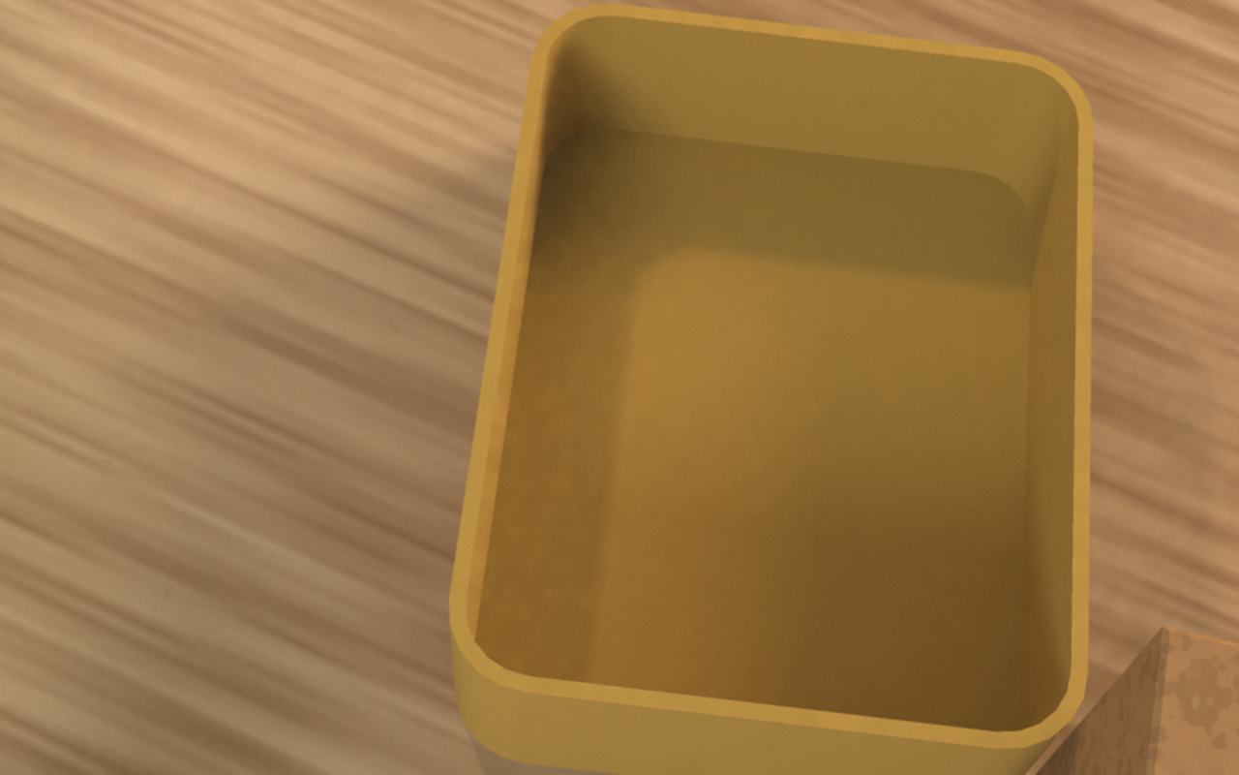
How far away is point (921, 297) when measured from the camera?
0.353 m

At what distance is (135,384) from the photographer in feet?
1.123

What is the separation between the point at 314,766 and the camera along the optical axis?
31.6cm

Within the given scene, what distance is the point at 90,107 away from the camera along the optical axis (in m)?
0.365

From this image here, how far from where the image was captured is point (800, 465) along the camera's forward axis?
338mm

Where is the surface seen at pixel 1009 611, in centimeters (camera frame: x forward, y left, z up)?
(32.9, -6.2, -3.6)

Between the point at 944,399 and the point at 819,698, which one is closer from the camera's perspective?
the point at 819,698

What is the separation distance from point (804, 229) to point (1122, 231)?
0.186ft

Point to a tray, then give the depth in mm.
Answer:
(782,407), 343 mm

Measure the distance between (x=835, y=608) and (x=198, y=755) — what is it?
0.332 ft

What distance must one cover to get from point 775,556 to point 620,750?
0.146 ft

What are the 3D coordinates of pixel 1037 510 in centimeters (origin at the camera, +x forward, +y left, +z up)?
(32.7, -6.6, -1.9)

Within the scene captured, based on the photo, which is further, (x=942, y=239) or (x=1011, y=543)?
(x=942, y=239)

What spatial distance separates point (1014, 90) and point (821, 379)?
5.7 centimetres

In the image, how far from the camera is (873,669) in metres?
0.324

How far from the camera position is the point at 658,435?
339mm

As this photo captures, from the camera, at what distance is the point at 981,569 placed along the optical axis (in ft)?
1.089

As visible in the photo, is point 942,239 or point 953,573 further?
point 942,239
